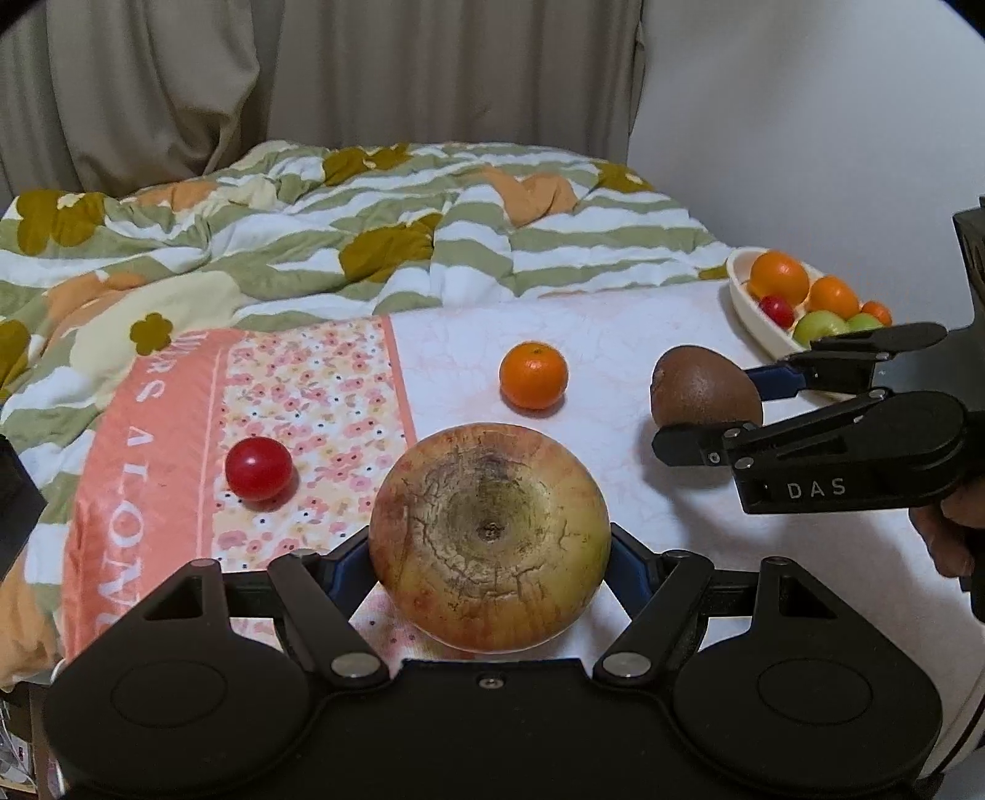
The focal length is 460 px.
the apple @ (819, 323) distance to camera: 26.9 cm
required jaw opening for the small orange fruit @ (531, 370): 3.7 cm
